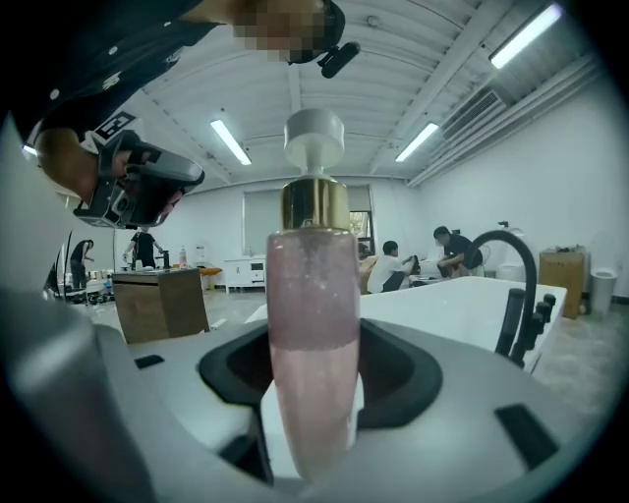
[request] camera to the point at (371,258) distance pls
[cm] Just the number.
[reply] 265.5
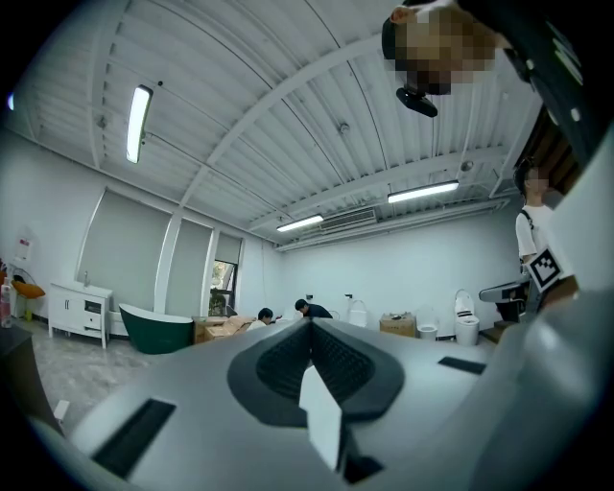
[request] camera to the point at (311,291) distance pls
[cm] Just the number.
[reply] 404.0
